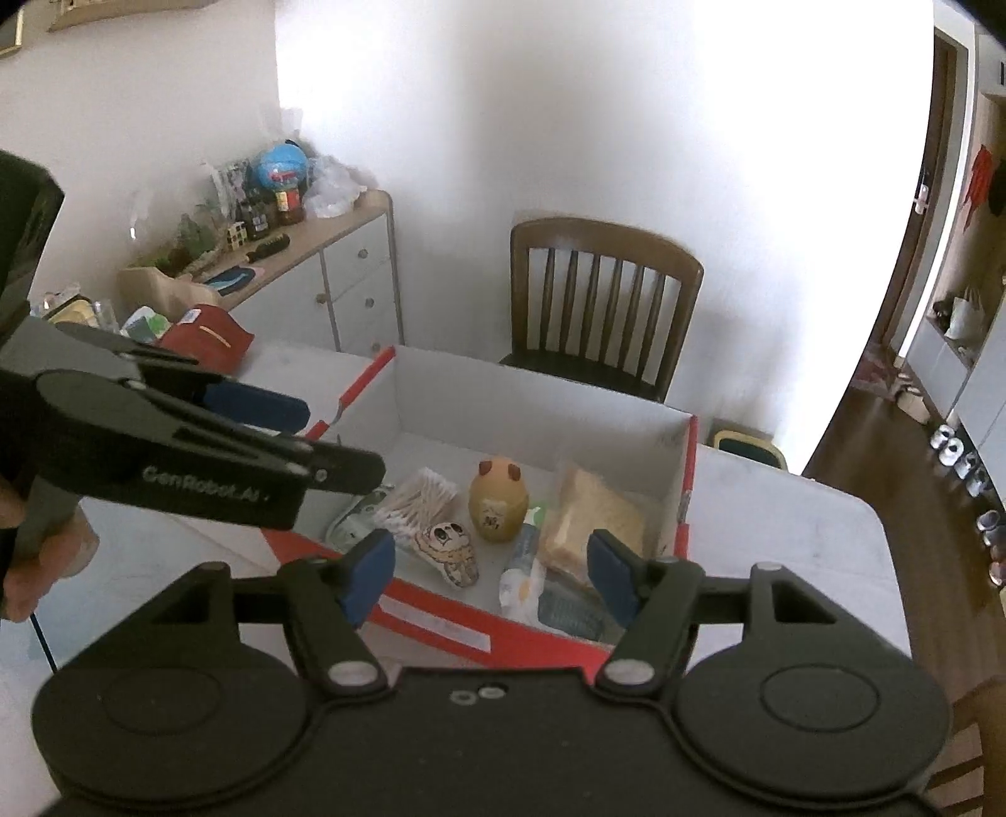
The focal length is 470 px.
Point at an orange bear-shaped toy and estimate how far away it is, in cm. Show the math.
Pixel: (500, 503)
Edges: (468, 500), (529, 500)
Span in pixels = 529 - 468 = 61 px
Actual span ≈ 4.7 cm
Distance = focal length * actual span / span in pixels = 470 * 4.7 / 61 = 36.2 cm
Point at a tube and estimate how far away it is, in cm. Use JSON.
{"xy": [522, 562], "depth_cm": 30.0}
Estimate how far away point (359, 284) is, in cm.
106.2
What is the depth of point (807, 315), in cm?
92.1
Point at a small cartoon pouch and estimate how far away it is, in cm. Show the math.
Pixel: (450, 550)
Edges: (426, 528), (478, 574)
Span in pixels = sqrt((478 - 426)^2 + (574 - 528)^2) = 69 px
Actual span ≈ 5.4 cm
Distance = focal length * actual span / span in pixels = 470 * 5.4 / 69 = 36.8 cm
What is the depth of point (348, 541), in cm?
35.5
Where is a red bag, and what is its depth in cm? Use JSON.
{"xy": [205, 336], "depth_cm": 53.2}
